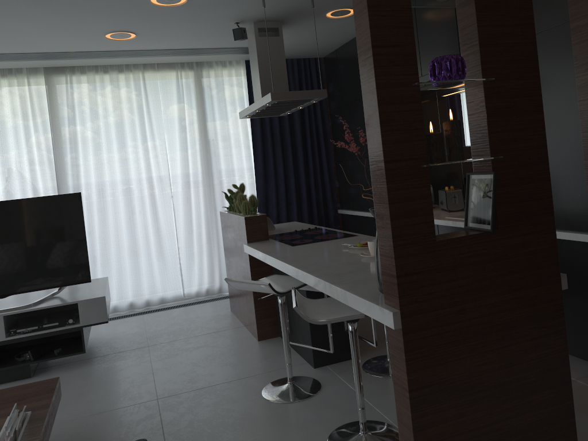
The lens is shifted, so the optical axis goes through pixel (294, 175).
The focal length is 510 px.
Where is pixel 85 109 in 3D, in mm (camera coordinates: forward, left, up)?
(5208, 2143, 670)

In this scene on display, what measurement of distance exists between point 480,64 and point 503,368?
1.14 metres

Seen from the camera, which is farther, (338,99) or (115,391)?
(338,99)

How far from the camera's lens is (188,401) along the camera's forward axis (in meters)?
2.98

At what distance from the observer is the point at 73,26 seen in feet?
12.7

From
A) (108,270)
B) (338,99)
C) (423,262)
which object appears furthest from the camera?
(338,99)

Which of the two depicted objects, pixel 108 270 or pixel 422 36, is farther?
pixel 108 270

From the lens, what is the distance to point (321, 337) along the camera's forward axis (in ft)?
10.8

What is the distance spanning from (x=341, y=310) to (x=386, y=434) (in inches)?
25.2

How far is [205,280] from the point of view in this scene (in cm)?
555

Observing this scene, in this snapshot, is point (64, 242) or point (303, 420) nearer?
point (303, 420)

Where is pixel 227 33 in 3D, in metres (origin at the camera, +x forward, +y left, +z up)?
(4.51, 0.60, 1.26)

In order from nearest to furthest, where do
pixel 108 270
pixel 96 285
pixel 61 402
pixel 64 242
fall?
pixel 61 402
pixel 64 242
pixel 96 285
pixel 108 270

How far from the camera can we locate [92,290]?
4.02m

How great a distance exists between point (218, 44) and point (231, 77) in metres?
0.82

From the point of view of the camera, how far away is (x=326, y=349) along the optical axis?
120 inches

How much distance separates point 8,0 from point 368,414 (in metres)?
3.27

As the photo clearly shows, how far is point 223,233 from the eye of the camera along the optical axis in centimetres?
479

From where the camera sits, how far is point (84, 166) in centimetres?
517

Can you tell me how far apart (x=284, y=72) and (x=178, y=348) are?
240cm

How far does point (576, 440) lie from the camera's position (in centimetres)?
200

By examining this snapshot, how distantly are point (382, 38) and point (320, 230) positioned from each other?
2576 mm

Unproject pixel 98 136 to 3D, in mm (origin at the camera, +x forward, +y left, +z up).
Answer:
(5181, 1997, 391)
